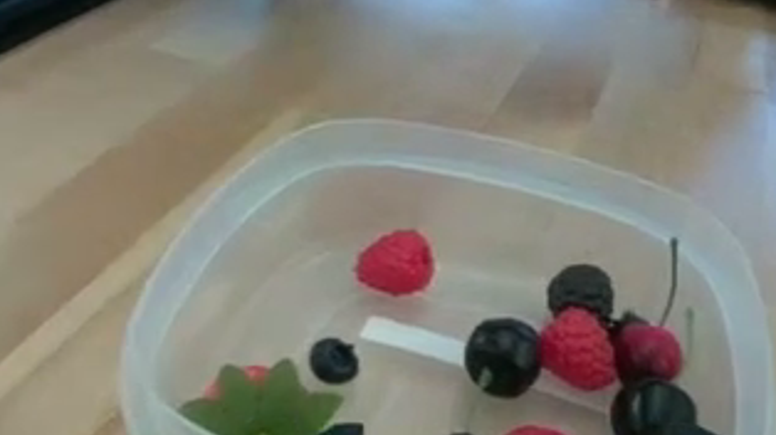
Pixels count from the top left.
Camera-to-red berry at column 399, row 258 range? Measure in m. A rough figure will do. Digits only.
0.28
Would the red berry at column 399, row 258 make it through a 0.05 m-wide passage?
Yes
